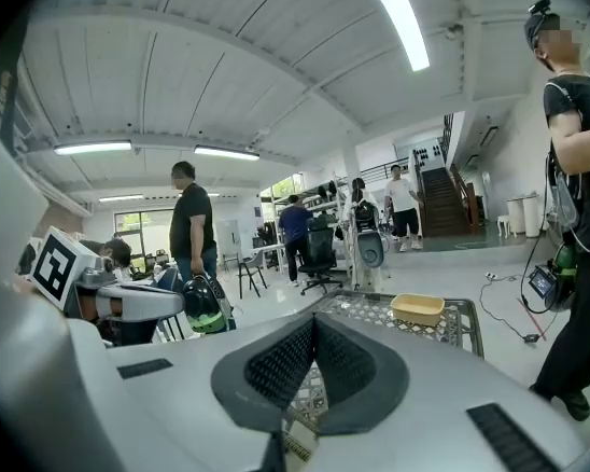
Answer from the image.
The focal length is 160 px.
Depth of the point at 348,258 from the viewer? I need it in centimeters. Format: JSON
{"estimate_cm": 286.4}
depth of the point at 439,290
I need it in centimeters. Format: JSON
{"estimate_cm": 151.9}
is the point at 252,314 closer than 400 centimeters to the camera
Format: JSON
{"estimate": true}
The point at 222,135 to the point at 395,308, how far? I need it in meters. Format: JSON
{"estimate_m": 3.309}
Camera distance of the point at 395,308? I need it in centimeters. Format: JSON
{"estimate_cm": 43.6}
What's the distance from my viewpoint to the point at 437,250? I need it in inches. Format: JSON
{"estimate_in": 87.8}
